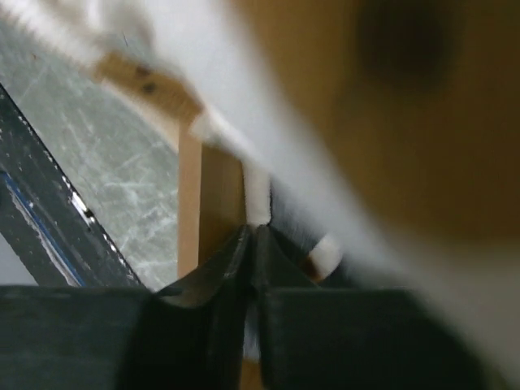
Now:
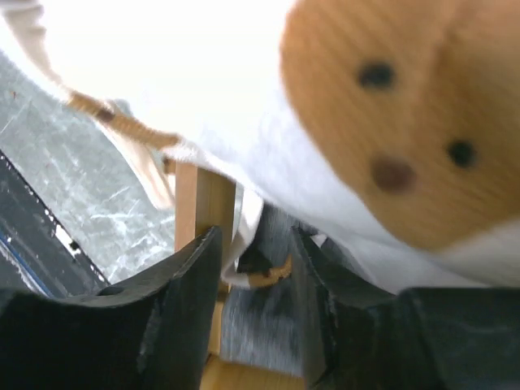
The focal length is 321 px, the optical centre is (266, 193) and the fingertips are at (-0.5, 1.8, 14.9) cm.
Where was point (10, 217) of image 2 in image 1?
[32, 182]
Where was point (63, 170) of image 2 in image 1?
[79, 135]
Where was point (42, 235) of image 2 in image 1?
[60, 201]
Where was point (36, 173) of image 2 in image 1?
[54, 138]
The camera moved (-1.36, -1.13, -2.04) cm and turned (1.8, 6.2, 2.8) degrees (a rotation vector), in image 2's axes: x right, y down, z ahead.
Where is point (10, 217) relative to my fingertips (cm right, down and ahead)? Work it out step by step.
Match in image 1: (32, 182)
Lens distortion: small
Without the rotation = (32, 182) rotated by (-1.8, -6.2, -2.8) degrees = (-26, 205)
Disparity in x = -26 - 10 = -36 px
Pixels from centre = -26 - 266 = -292 px
Depth = (focal length × move right - pixels from centre × move ahead) / disparity = (321 × (-1.36) - (-292) × (-2.04)) / (-36) = (-436.56 - 595.68) / (-36) = -1032.24 / (-36) = 28.7 cm
Right of the camera ≈ -23.3 cm
Down from the camera ≈ 2.2 cm
Offset = (right, down, depth) - fingertips = (-23.3, 2.2, 28.7) - (-0.5, 1.8, 14.9) = (-22.8, 0.4, 13.8) cm
Between the fingers? no
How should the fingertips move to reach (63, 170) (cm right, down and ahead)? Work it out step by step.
Match in image 1: (79, 135)
Lens distortion: small
Without the rotation = (79, 135) rotated by (-1.8, -6.2, -2.8) degrees = (28, 152)
Disparity in x = 28 - 63 = -35 px
Pixels from centre = 28 - 266 = -238 px
Depth = (focal length × move right - pixels from centre × move ahead) / disparity = (321 × (-1.36) - (-238) × (-2.04)) / (-35) = (-436.56 - 485.52) / (-35) = -922.08 / (-35) = 26.3 cm
Right of the camera ≈ -16.8 cm
Down from the camera ≈ -1.9 cm
Offset = (right, down, depth) - fingertips = (-16.8, -1.9, 26.3) - (-0.5, 1.8, 14.9) = (-16.3, -3.7, 11.4) cm
Between the fingers? no
